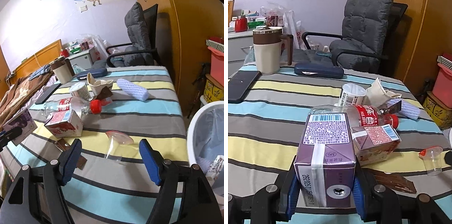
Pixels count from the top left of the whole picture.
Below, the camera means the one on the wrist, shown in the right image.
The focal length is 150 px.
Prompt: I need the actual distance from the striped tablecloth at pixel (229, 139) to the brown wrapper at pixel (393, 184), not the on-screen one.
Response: 0.261 m

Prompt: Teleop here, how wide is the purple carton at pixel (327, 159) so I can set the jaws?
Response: 0.037 m

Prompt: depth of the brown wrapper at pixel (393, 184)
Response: 0.187 m

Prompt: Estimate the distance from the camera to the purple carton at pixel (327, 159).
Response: 0.088 m

